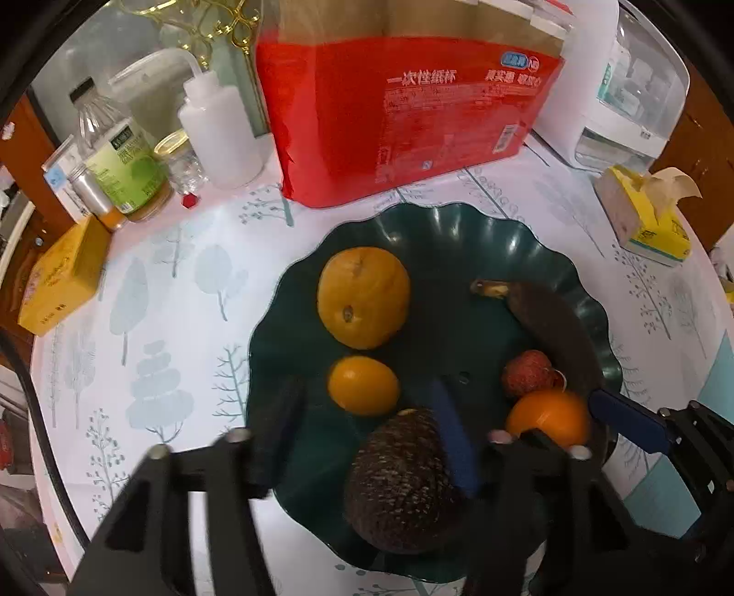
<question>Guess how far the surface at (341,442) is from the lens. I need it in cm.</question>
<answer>14.3</answer>
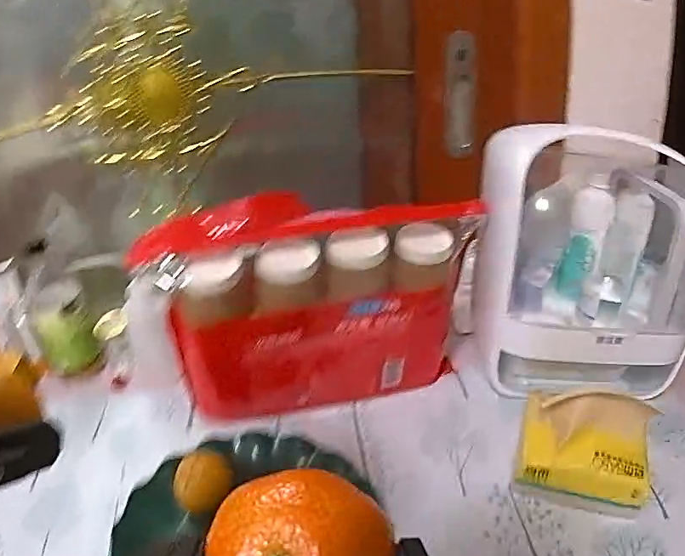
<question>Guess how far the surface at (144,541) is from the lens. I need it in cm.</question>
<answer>38.5</answer>
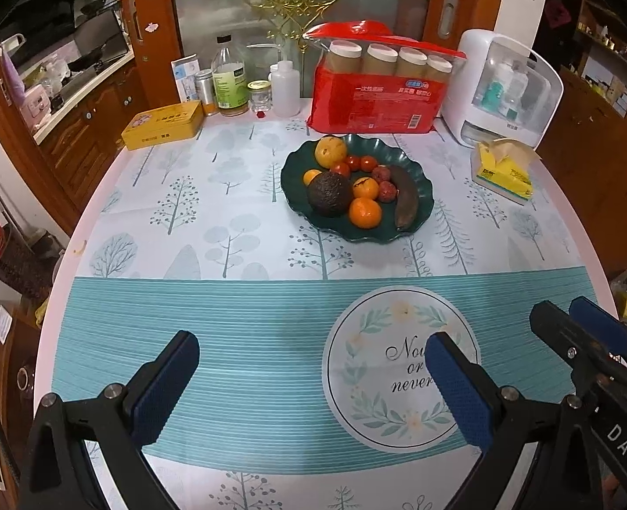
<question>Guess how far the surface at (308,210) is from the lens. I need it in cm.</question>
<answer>36.7</answer>
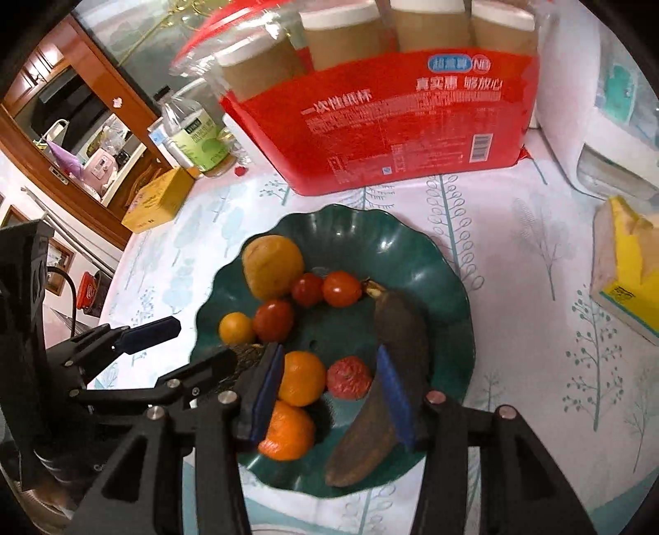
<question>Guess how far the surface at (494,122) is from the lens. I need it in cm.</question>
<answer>15.2</answer>
